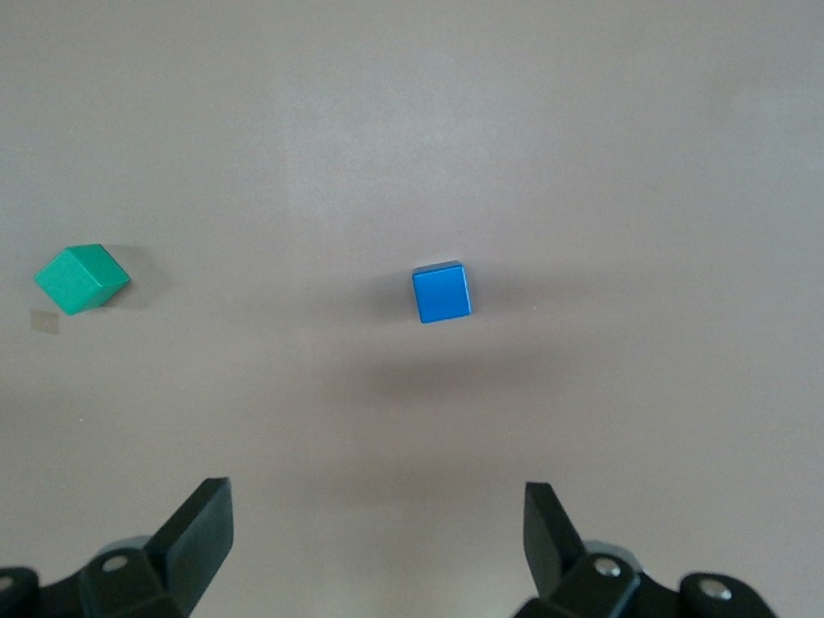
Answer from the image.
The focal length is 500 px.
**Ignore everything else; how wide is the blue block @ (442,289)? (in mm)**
About 50 millimeters, judging by the image.

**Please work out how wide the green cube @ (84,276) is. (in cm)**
That'd be about 7 centimeters.

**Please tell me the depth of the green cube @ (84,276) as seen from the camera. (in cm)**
Roughly 47 centimeters.

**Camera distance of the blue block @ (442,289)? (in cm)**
Roughly 47 centimeters from the viewpoint.

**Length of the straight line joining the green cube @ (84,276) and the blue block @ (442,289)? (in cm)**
Approximately 34 centimeters.

